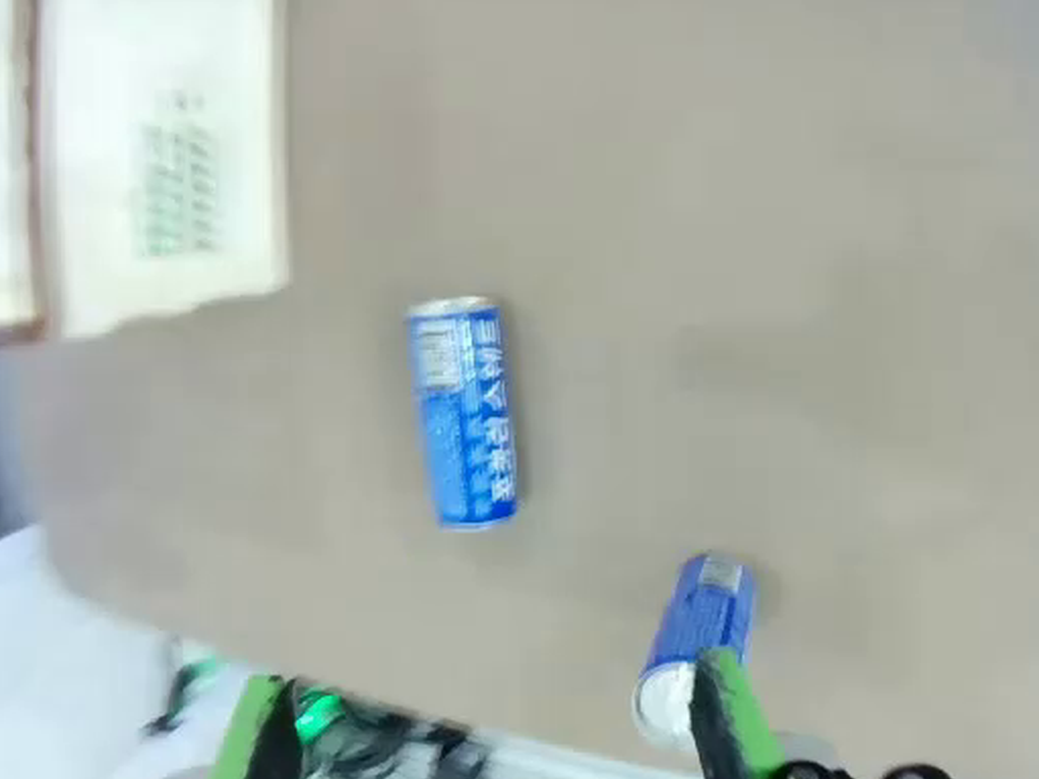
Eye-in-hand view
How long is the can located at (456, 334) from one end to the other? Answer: Approx. 136 millimetres
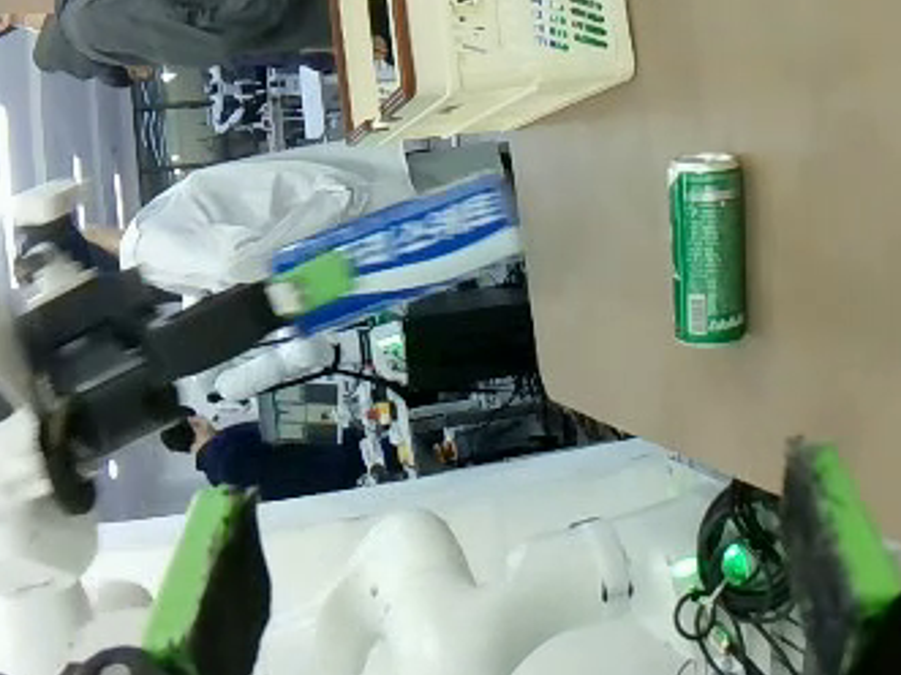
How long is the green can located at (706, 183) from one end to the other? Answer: Approx. 131 millimetres
